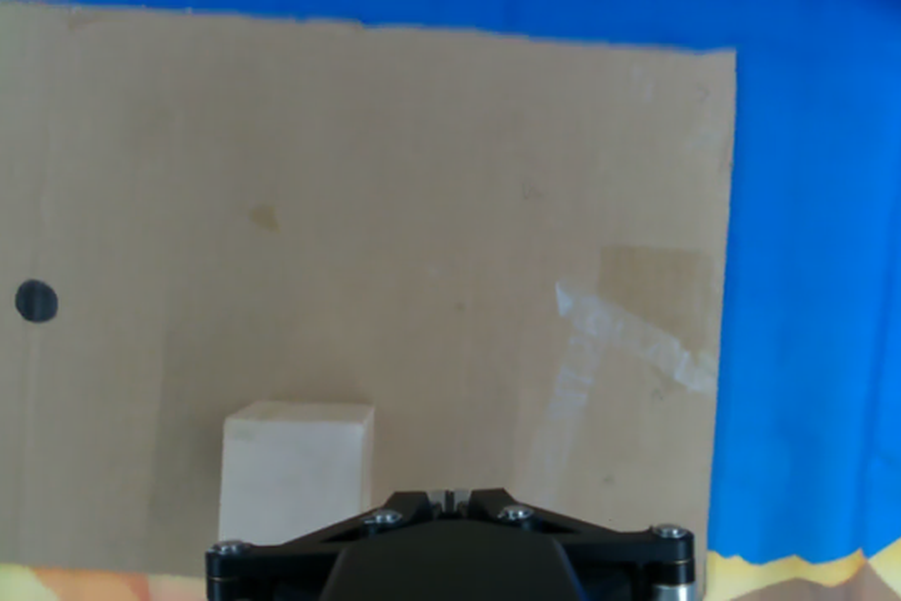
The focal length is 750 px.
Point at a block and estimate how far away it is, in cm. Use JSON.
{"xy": [294, 443], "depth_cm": 32.5}
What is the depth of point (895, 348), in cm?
40.1
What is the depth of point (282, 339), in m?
0.388
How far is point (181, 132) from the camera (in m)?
0.390
